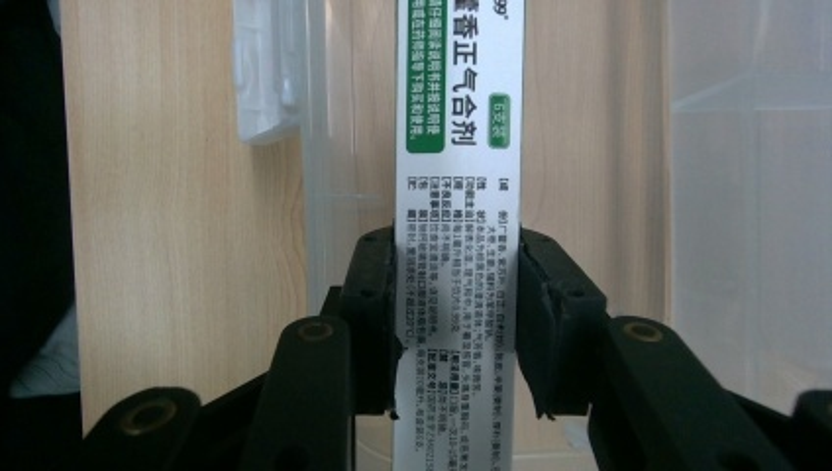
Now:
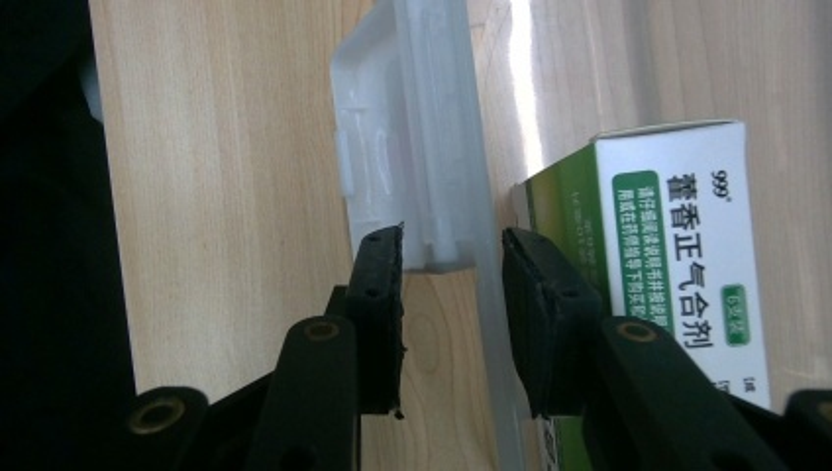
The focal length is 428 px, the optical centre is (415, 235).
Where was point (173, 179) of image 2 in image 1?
[119, 80]
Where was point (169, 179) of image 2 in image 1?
[116, 80]
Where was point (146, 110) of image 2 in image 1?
[99, 21]
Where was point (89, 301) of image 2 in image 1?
[33, 185]
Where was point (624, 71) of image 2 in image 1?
hidden
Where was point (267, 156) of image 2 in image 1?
[200, 70]
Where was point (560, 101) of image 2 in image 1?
hidden
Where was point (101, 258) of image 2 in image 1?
[47, 150]
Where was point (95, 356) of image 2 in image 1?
[36, 233]
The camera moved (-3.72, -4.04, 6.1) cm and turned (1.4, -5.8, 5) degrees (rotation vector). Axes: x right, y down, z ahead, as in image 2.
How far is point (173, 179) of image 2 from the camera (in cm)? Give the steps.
In image 1: (119, 80)
Lens distortion: small
Corrected for the turn = (119, 80) rotated by (-1.4, 5.8, -5) degrees = (170, 124)
Shift in y = 124 - 179 = -55 px
Pixels from centre = 124 - 235 = -111 px
Depth = (focal length * move down - pixels from centre * move ahead) / shift = (428 * (-4.04) - (-111) * 6.1) / (-55) = (-1729.12 - (-677.1)) / (-55) = -1052.02 / (-55) = 19.1 cm
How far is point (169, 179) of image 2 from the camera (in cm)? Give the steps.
In image 1: (116, 80)
Lens distortion: small
Corrected for the turn = (116, 80) rotated by (-1.4, 5.8, -5) degrees = (168, 124)
Shift in y = 124 - 179 = -55 px
Pixels from centre = 124 - 235 = -111 px
Depth = (focal length * move down - pixels from centre * move ahead) / shift = (428 * (-4.04) - (-111) * 6.1) / (-55) = (-1729.12 - (-677.1)) / (-55) = -1052.02 / (-55) = 19.1 cm
